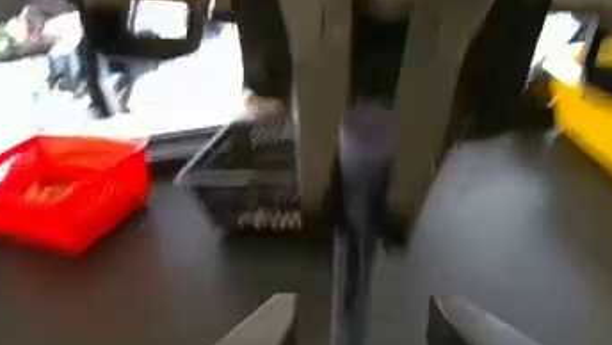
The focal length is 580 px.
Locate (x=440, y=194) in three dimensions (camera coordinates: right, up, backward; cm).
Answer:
(10.2, -1.8, -44.5)

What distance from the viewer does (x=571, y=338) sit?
29.7 cm

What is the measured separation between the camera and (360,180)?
109 millimetres

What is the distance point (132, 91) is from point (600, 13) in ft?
7.765

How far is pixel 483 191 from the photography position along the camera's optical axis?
0.440 metres

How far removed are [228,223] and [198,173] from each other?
4.4 cm

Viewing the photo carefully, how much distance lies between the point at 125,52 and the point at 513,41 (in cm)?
10.7

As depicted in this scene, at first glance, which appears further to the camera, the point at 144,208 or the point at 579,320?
the point at 144,208

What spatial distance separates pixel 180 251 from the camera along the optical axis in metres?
0.431

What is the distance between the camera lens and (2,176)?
0.530 meters

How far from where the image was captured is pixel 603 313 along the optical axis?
309 mm

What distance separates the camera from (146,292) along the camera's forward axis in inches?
15.50

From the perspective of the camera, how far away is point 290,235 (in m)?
0.427

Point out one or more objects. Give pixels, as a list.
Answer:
- crayon (353,297)

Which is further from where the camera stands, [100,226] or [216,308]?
[100,226]

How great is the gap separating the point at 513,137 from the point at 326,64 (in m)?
0.429

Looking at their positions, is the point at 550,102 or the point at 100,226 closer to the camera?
the point at 100,226

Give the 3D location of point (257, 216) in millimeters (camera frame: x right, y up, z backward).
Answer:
(-36, -32, -421)
